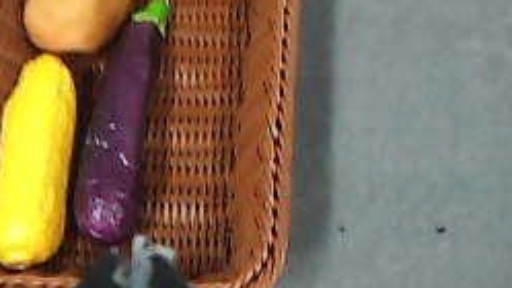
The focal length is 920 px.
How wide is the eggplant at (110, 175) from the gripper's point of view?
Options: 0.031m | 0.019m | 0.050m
0.031m
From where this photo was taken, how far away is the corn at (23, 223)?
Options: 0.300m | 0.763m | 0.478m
0.478m
